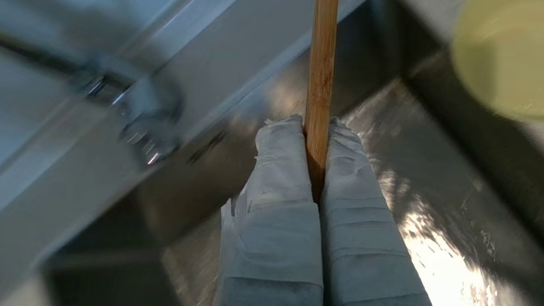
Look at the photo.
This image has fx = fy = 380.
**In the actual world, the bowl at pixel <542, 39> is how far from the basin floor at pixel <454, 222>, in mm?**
288 millimeters

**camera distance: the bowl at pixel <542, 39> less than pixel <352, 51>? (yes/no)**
Yes

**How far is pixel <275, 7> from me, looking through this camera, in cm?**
38.7 centimeters

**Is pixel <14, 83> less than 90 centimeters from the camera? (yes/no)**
Yes

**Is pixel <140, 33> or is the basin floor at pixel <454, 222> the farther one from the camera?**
The basin floor at pixel <454, 222>

